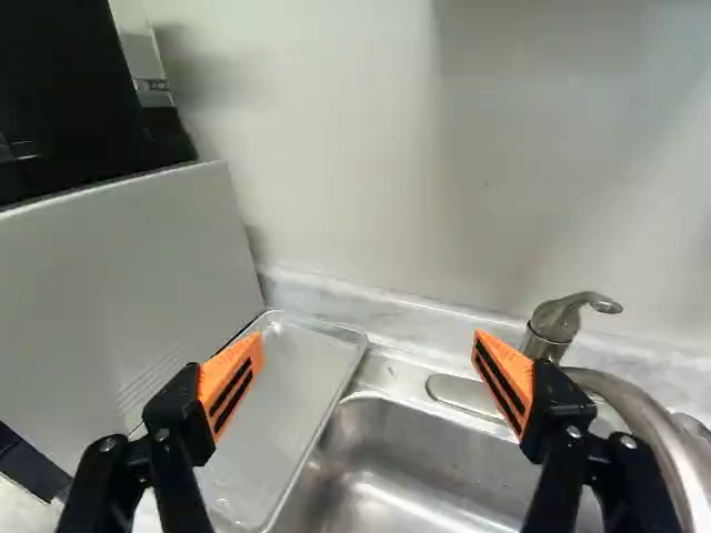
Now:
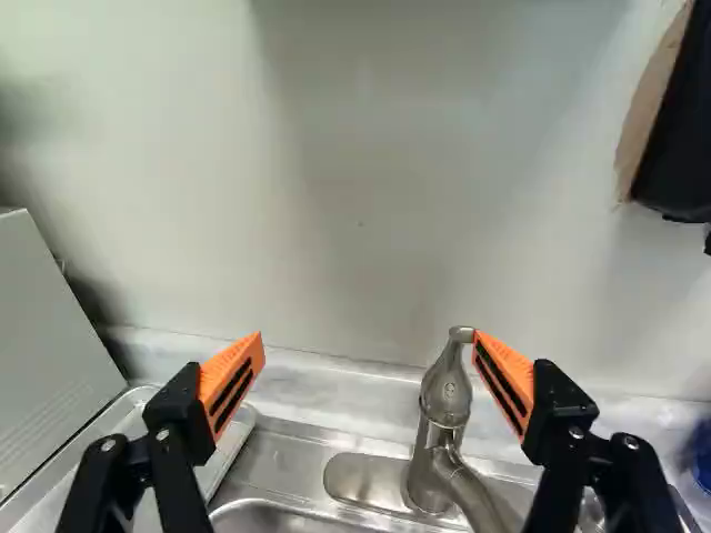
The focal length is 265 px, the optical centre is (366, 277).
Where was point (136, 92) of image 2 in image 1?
[318, 71]
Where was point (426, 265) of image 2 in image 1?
[538, 222]
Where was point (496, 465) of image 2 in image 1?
hidden
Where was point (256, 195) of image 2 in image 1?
[399, 158]
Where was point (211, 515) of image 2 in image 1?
[341, 401]
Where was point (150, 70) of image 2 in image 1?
[335, 53]
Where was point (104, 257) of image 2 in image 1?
[259, 206]
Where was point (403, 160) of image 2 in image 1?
[538, 129]
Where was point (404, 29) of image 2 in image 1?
[560, 22]
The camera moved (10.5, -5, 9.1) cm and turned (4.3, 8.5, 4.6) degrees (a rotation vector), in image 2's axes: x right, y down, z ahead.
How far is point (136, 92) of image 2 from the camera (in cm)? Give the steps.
Match in image 1: (318, 71)
Lens distortion: too large to triangulate
Depth ~ 27.3 cm
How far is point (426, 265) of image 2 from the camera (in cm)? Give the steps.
Match in image 1: (538, 222)
Lens distortion: small
Without the rotation = (538, 222) rotated by (-4.3, -8.5, -4.6) degrees = (481, 235)
Parallax in x = 481 - 426 = 55 px
Pixels from centre = 481 - 366 = 115 px
Depth = (focal length * move right - pixels from centre * move ahead) / parallax = (265 * 10.5 - 115 * 9.1) / 55 = (2782.5 - 1046.5) / 55 = 1736 / 55 = 31.6 cm
